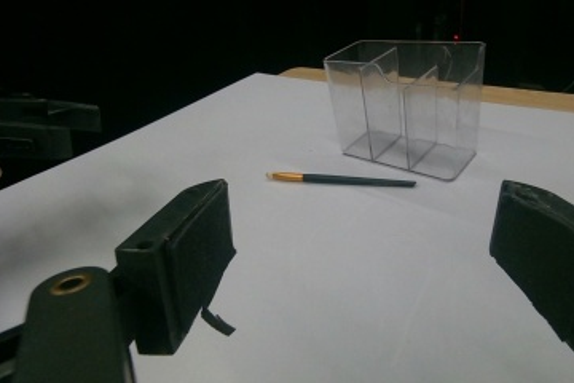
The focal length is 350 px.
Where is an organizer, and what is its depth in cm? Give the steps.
Pixel: (415, 131)
Opposite edges: (334, 108), (479, 111)
Size in the image = sqrt((479 - 334)**2 + (111 - 108)**2) = 145 px
True size ~ 13.2 cm
Distance from the camera = focal length * true size / size in the image = 350 * 13.2 / 145 = 31.9 cm
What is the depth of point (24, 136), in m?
0.235
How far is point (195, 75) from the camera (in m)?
1.013
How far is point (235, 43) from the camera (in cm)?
110.1
